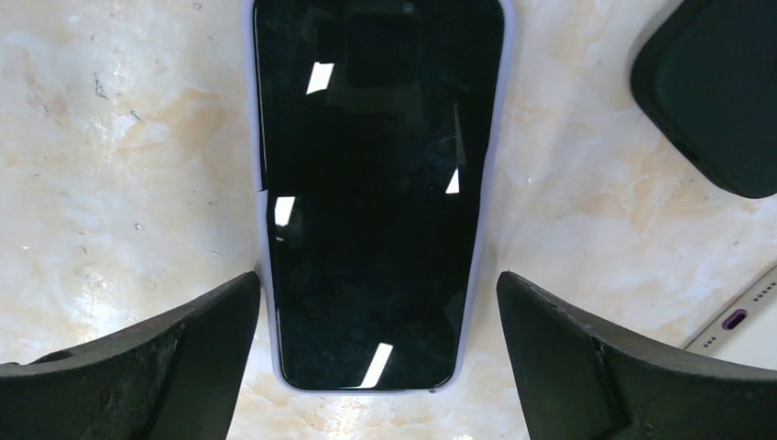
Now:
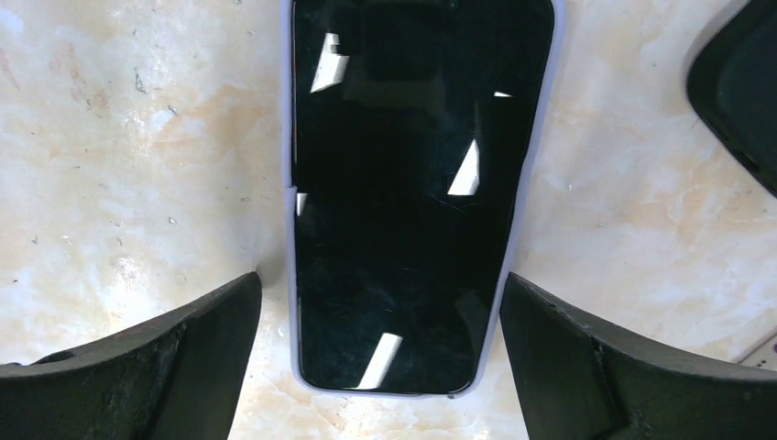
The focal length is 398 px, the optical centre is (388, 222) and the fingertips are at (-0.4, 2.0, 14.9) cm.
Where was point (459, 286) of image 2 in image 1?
[433, 280]
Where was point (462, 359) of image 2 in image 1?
[440, 353]
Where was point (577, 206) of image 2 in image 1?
[537, 198]
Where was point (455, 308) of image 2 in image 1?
[440, 306]
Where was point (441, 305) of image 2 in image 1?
[417, 301]
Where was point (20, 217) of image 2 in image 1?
out of view
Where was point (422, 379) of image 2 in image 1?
[403, 375]
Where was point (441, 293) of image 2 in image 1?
[415, 289]
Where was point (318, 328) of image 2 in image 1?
[298, 329]
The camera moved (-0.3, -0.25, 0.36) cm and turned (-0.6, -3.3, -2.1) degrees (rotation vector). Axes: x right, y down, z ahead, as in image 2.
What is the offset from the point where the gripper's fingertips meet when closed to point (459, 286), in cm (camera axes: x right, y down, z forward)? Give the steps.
In image 1: (433, 280)
Lens distortion: small
Corrected for the turn = (433, 280) rotated by (0.6, 3.3, 2.1) degrees = (454, 278)
Disparity in y = 278 - 286 = -8 px, too small to triangulate
Depth ≈ 14.1 cm
Right of the camera = (x - centre x) × depth / focal length = (459 - 388) × 14.1 / 398 = 2.5 cm
Down from the camera = (y - centre y) × depth / focal length = (286 - 222) × 14.1 / 398 = 2.3 cm
From the fingertips = (right, down, depth) - fingertips = (2.5, 2.3, 14.1) - (-0.4, 2.0, 14.9) = (2.9, 0.3, -0.8) cm
Would the fingertips close on that exact spot? maybe
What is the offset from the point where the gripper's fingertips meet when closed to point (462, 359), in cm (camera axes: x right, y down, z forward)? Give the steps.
In image 1: (440, 353)
Lens distortion: small, but there's too little parallax to triangulate reliably
Depth ≈ 15.5 cm
Right of the camera = (x - centre x) × depth / focal length = (462 - 388) × 15.5 / 398 = 2.9 cm
Down from the camera = (y - centre y) × depth / focal length = (359 - 222) × 15.5 / 398 = 5.3 cm
From the fingertips = (right, down, depth) - fingertips = (2.9, 5.3, 15.5) - (-0.4, 2.0, 14.9) = (3.3, 3.3, 0.6) cm
Would the fingertips close on that exact spot? no
